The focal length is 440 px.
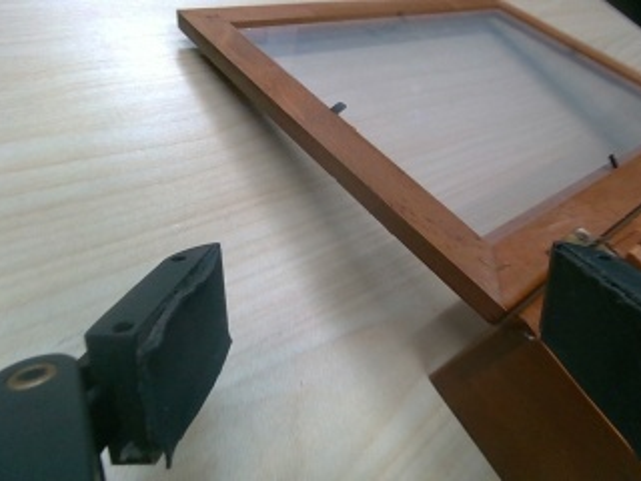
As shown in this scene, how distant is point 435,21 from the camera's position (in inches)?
12.44

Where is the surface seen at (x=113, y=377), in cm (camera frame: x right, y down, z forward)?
(-2.8, 1.8, 5.9)

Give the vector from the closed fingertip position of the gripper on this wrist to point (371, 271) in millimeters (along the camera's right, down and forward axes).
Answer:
(5, 5, 58)

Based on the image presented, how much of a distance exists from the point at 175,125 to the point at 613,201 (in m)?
0.179

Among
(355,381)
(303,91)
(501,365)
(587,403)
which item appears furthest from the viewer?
(303,91)

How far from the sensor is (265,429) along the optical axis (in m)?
0.128

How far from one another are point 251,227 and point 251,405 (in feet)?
0.215

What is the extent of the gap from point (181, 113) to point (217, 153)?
0.026 meters

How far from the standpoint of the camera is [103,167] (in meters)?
0.163

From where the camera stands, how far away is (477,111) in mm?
263

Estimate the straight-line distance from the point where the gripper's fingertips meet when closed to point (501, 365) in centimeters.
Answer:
4.7

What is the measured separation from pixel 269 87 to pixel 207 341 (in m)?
0.129

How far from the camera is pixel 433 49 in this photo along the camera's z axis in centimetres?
29.1

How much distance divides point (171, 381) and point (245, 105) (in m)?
0.162

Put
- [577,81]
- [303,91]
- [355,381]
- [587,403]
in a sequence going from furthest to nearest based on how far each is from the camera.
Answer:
[577,81]
[303,91]
[355,381]
[587,403]

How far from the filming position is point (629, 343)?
0.220 feet

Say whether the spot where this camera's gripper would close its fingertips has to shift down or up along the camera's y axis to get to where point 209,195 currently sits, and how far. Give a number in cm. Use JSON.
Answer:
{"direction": "up", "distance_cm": 2.5}

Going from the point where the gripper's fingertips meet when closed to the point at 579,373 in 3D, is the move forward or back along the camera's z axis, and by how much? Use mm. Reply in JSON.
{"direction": "back", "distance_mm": 33}

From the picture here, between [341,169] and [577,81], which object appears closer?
[341,169]

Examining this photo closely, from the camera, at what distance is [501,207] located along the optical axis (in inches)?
8.53

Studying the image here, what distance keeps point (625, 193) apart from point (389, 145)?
10.6cm

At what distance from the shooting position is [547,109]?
29.2cm

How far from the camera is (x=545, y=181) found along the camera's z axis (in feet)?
0.791

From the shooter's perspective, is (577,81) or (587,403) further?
(577,81)

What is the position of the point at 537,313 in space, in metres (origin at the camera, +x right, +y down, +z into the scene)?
(0.055, 0.019, 0.108)

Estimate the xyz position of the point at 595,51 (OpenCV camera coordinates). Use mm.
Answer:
(247, -170, 375)
